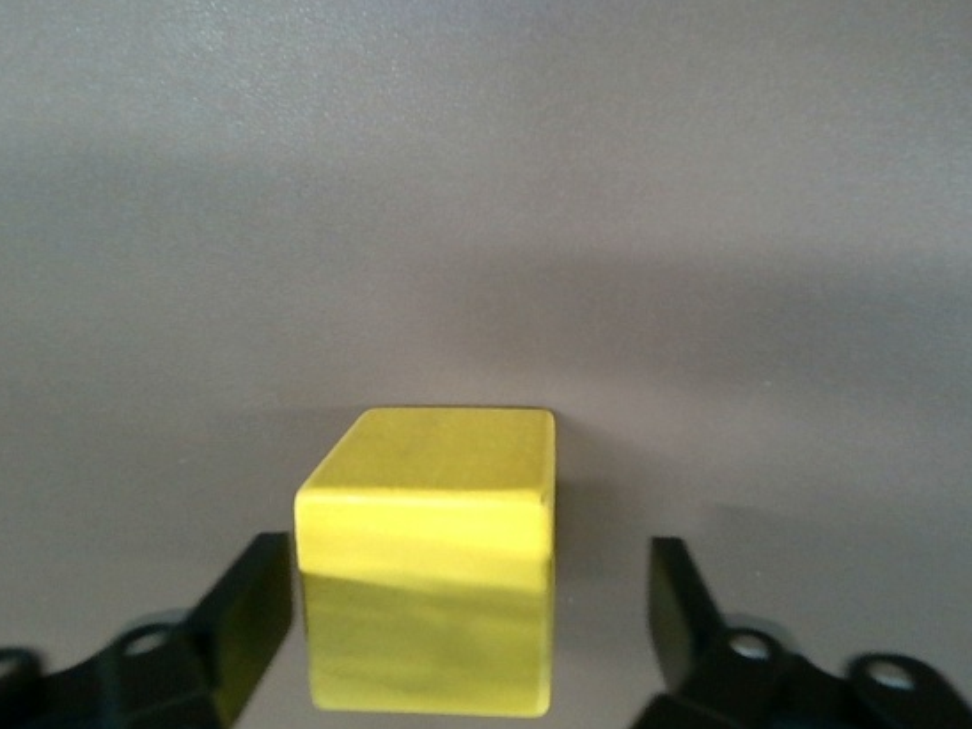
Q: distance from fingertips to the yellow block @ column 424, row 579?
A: Roughly 37 millimeters
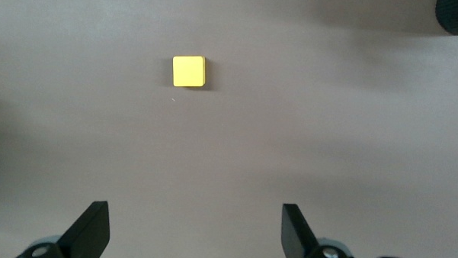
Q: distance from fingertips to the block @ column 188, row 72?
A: Roughly 345 millimeters
